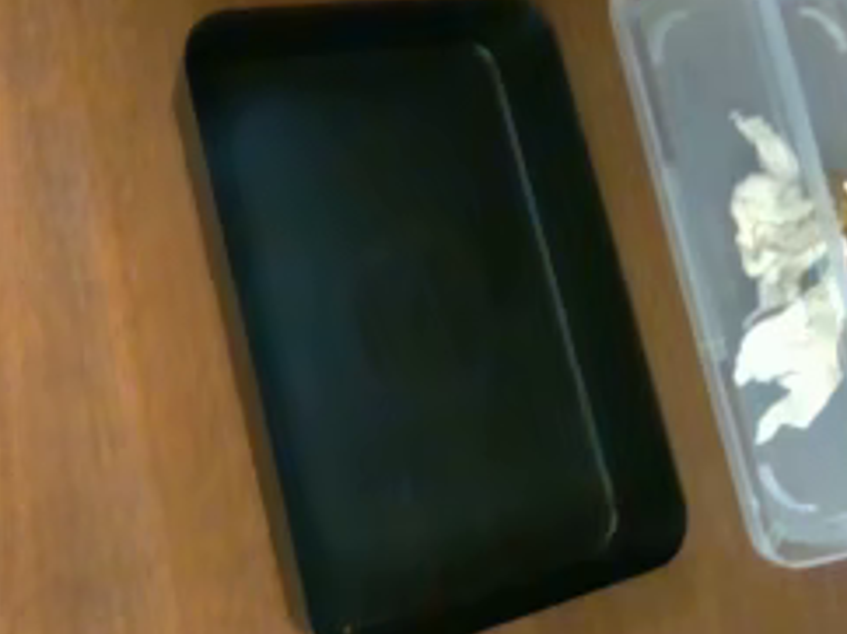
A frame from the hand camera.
Give the depth of the black tray at pixel (474, 481) relative to the camera. Report lengths in cm. Answer in a sentence.
The photo places the black tray at pixel (474, 481) at a depth of 51.6 cm.

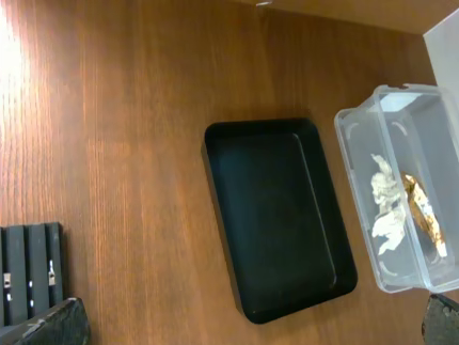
Give the depth of the black tray at pixel (281, 223) relative to the camera. Report lengths in cm. Answer in a sentence.
The photo places the black tray at pixel (281, 223) at a depth of 52.5 cm.

